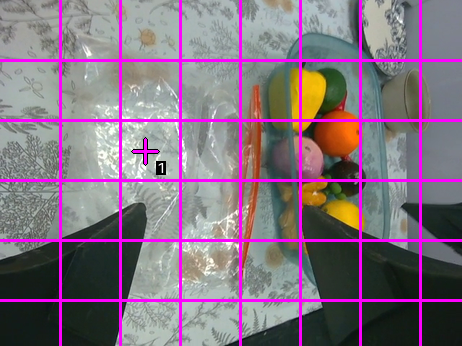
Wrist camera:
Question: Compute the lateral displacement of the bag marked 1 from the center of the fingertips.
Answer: Left by 9.0 cm.

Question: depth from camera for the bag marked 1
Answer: 32.0 cm.

